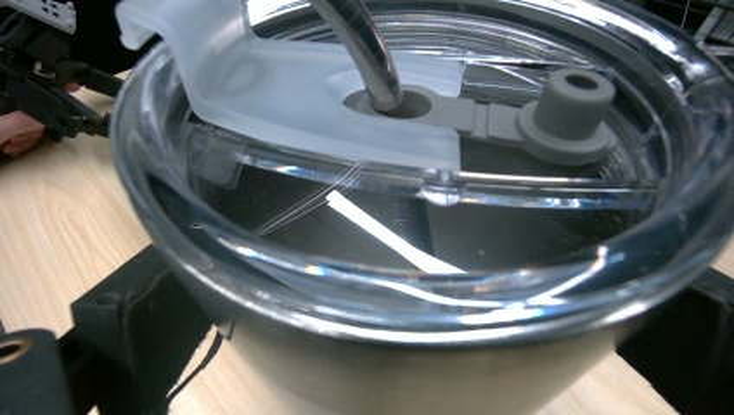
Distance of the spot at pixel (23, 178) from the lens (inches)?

14.0 in or so.

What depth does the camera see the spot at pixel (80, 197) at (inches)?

Approximately 13.5 in.

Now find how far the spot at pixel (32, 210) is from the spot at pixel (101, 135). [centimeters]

My estimate is 8.8 cm.

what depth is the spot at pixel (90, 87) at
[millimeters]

Somewhere near 413 mm.

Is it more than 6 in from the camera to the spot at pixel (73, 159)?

Yes.

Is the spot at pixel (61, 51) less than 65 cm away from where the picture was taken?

Yes.

